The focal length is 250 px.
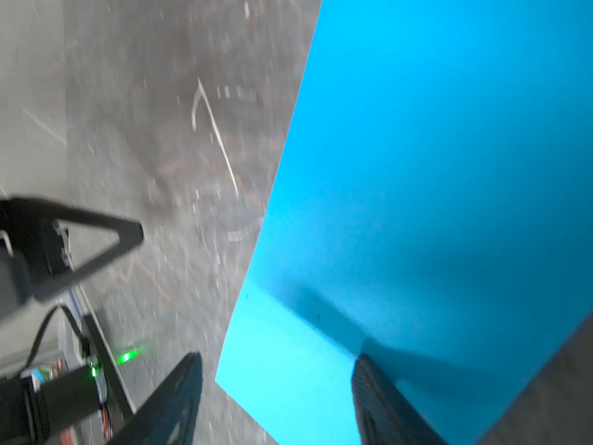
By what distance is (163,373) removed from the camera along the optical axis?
21.4 centimetres

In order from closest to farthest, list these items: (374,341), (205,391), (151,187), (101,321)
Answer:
(374,341) → (205,391) → (151,187) → (101,321)

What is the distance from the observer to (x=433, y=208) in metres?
0.078

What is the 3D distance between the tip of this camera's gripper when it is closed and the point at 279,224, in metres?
0.053

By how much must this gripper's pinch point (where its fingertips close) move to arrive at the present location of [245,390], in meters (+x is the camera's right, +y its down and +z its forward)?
(-0.021, 0.038, 0.045)

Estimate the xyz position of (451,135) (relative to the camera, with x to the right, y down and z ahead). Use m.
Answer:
(0.043, -0.023, 0.074)

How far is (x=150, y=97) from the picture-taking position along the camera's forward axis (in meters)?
0.181

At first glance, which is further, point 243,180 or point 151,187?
point 151,187

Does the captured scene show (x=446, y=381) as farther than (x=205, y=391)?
No

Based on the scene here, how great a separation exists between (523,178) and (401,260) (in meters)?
0.036

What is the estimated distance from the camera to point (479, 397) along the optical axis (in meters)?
0.076

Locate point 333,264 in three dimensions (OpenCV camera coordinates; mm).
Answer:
(14, 15, 98)

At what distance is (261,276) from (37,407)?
1.157 ft

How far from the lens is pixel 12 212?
0.141 meters

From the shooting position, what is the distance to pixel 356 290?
0.309ft

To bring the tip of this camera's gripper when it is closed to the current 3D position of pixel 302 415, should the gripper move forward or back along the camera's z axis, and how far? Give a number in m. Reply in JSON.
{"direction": "forward", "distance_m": 0.022}

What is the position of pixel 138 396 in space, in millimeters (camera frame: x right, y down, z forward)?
(-173, 179, 261)

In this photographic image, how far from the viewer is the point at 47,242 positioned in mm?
148

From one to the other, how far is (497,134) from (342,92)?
0.047 m

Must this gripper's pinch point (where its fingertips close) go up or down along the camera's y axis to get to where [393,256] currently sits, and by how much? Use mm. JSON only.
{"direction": "up", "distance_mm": 40}

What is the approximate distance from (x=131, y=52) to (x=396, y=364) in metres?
0.264

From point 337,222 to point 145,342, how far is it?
0.241 m

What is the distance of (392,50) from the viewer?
0.264ft

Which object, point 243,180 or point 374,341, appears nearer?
point 374,341

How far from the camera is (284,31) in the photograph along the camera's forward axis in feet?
0.344

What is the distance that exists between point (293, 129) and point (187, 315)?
0.485 ft

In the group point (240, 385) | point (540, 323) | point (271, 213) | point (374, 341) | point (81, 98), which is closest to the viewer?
point (540, 323)
